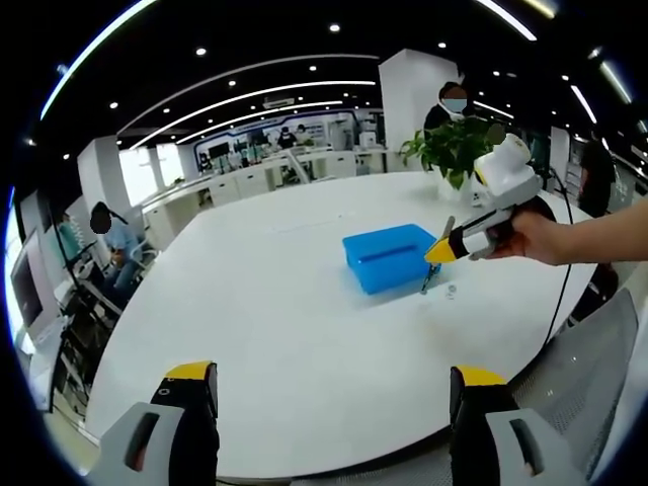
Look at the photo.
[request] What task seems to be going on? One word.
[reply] Grasping
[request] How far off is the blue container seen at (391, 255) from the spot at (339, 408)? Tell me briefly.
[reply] 12 in
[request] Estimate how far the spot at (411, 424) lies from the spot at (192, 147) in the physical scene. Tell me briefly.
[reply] Roughly 294 in.
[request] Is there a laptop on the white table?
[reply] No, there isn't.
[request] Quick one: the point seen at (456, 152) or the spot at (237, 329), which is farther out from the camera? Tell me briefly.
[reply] The point seen at (456, 152) sits farther back.
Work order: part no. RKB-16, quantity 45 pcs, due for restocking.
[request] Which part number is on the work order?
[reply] The part number on the work order is RKB-16.
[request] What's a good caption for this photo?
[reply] A hand holds a gripper device over a white table in an open office.
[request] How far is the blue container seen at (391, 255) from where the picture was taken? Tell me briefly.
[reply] It's roughly 17 in from the lens.
